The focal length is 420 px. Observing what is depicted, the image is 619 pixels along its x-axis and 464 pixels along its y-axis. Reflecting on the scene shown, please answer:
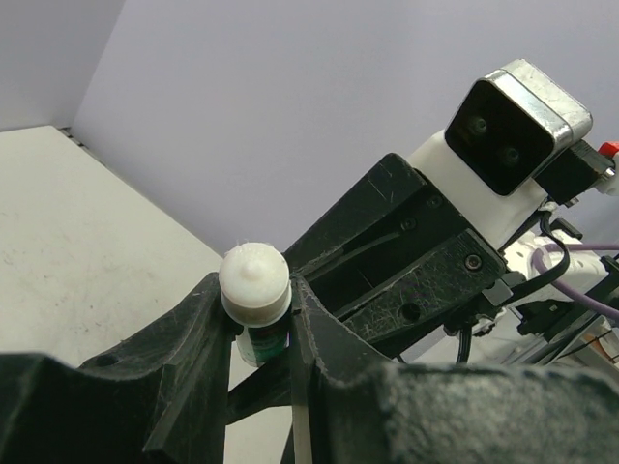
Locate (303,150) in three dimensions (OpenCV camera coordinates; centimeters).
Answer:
(-1.4, -16.0, 82.3)

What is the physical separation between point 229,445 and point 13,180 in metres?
0.534

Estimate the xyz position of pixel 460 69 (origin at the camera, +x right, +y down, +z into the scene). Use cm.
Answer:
(26.1, -28.3, 75.1)

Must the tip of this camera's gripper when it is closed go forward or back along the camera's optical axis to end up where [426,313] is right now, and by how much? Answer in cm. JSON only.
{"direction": "forward", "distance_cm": 2.4}

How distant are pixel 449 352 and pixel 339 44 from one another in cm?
63.4

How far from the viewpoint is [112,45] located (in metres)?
0.813

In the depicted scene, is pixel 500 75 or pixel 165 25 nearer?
pixel 500 75

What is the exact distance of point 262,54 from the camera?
0.778 metres

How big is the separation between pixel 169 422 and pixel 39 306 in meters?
0.549

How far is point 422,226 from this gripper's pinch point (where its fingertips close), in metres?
0.085

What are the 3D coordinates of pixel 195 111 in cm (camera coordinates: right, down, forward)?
(-23.0, -24.3, 83.0)

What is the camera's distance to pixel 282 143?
825mm

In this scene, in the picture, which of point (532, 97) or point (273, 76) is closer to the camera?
point (532, 97)

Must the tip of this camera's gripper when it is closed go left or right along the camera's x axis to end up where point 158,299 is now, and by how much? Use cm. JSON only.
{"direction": "left", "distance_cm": 22.4}

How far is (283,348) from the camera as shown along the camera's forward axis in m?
0.137

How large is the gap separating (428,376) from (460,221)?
0.164 meters

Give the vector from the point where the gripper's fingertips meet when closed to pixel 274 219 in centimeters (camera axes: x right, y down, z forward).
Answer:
(-5.7, -4.4, 72.9)

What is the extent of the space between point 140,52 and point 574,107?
83.6cm

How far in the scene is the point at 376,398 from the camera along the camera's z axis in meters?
0.036

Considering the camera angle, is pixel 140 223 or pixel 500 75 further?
pixel 140 223

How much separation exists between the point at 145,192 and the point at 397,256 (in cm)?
81.9

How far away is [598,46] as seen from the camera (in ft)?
2.373

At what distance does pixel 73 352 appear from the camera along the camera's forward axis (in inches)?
19.28

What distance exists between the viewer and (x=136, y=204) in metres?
0.800

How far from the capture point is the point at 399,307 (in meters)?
0.173

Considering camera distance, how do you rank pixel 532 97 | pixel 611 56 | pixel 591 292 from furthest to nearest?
pixel 611 56, pixel 591 292, pixel 532 97

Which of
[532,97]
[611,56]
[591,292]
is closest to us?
[532,97]
